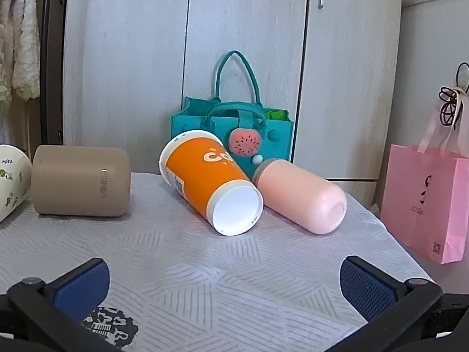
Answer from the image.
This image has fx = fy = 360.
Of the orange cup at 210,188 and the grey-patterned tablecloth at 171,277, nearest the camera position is the grey-patterned tablecloth.
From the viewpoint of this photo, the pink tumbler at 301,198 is 38.7 centimetres away.
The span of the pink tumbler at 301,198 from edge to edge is 5.8 centimetres.
